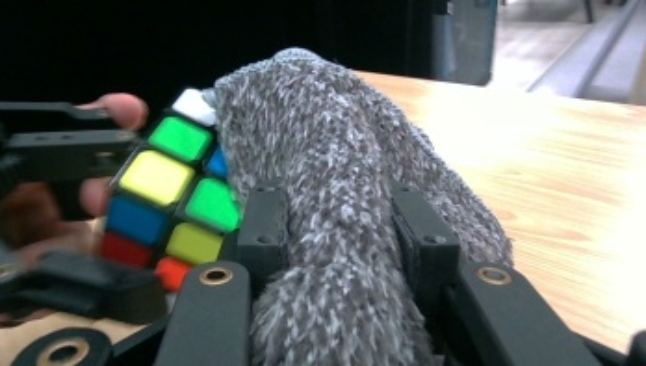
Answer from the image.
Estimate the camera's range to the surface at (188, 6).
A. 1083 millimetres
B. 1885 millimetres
A.
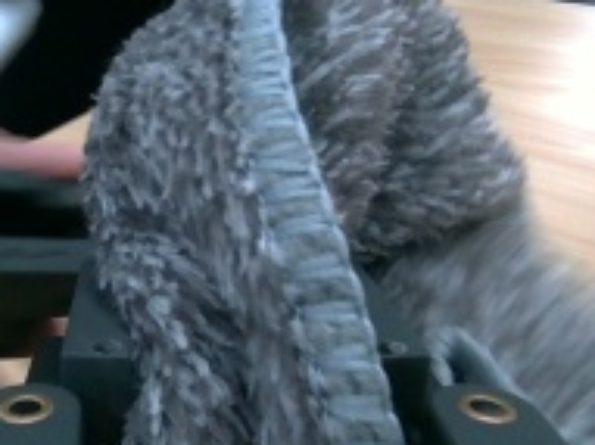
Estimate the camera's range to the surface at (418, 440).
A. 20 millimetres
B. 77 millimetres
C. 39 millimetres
B.
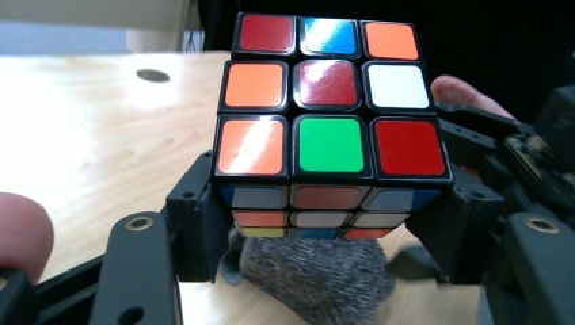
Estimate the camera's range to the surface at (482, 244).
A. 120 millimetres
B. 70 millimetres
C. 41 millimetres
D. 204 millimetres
B.
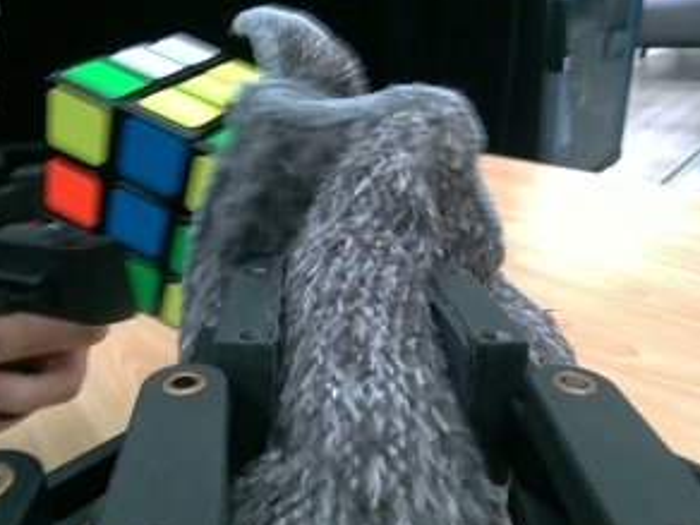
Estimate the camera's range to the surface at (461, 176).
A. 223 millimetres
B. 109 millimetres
B.
